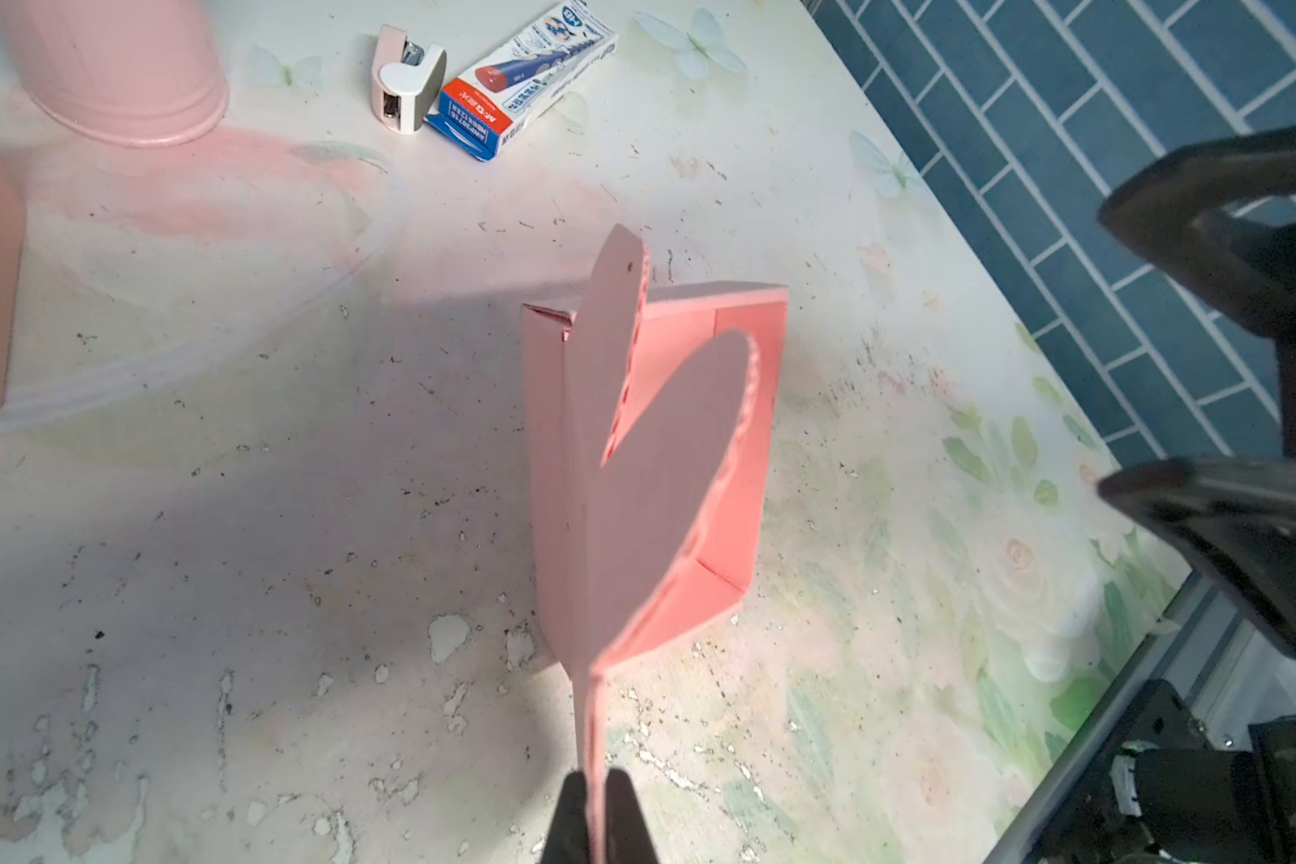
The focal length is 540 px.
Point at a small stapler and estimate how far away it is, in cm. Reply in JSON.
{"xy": [405, 67], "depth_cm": 34.7}
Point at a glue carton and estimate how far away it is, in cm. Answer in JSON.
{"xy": [508, 88], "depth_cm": 39.2}
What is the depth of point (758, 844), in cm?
28.2
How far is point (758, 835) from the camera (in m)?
0.284
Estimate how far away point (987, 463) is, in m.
0.459
